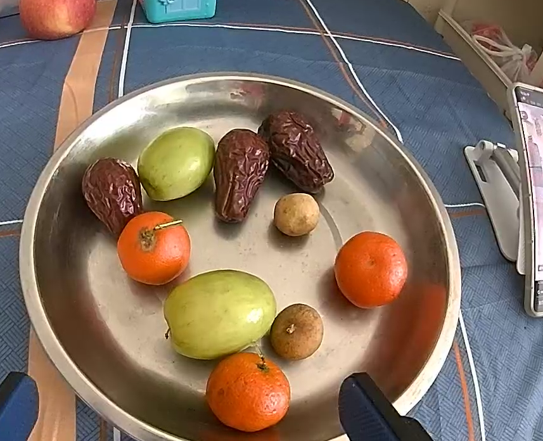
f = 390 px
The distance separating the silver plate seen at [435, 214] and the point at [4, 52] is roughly 38.0 cm.
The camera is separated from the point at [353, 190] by 24.7 cm.
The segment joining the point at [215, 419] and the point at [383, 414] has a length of 9.1 cm.
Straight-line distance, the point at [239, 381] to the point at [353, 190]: 14.7 cm.
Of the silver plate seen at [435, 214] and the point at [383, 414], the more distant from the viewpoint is the silver plate seen at [435, 214].
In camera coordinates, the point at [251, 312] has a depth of 15.9 cm.
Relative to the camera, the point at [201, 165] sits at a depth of 20.6 cm.
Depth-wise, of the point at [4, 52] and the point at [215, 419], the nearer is the point at [215, 419].
